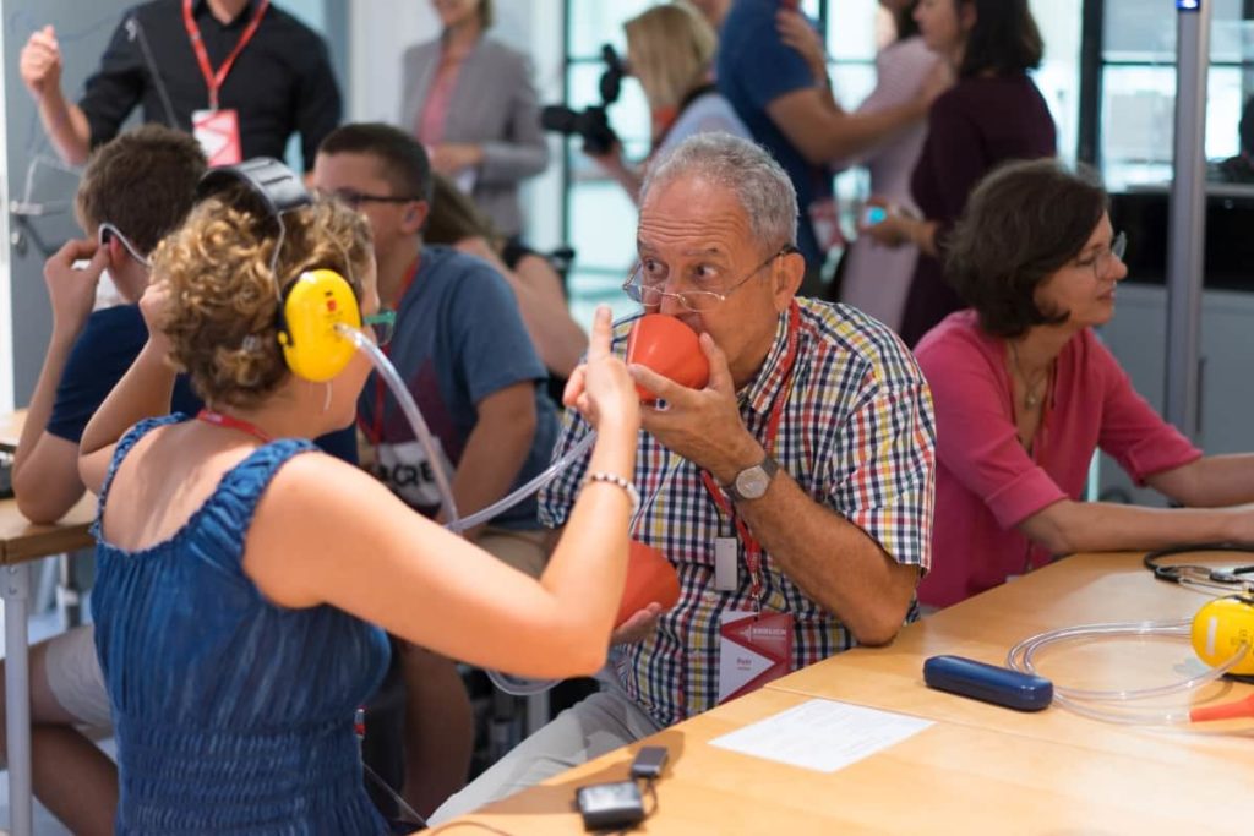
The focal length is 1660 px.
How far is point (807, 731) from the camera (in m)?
1.709
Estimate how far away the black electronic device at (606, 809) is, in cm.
147.9
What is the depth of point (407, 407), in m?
1.766
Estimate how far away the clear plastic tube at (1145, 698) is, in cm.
188.8
